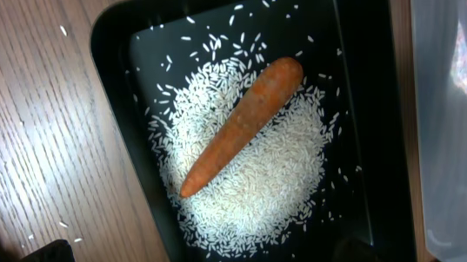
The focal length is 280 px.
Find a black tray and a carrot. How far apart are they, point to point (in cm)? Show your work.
Black tray: at (346, 22), depth ≈ 21.0 cm
Carrot: at (273, 88), depth ≈ 19.3 cm
Gap in the image plane ≈ 8.1 cm
Depth gap = 21.0 - 19.3 = 1.7 cm
Straight-line distance = √(gap in the image plane² + depth gap²) = √(8.1² + 1.7²) = 8.3 cm
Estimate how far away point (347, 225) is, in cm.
25.9
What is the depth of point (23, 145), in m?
0.213
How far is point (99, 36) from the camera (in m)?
0.167
